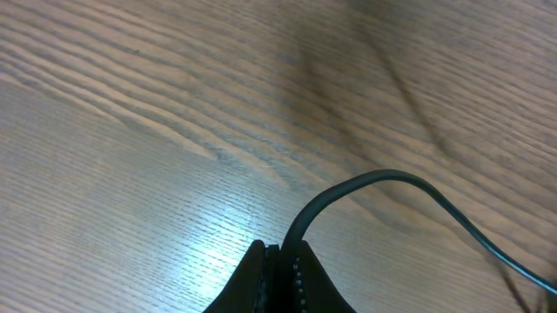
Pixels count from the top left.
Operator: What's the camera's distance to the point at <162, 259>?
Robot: 22 cm
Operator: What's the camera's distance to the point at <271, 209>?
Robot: 22 cm
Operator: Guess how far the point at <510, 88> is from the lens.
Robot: 21 cm
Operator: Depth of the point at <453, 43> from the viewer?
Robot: 21 cm
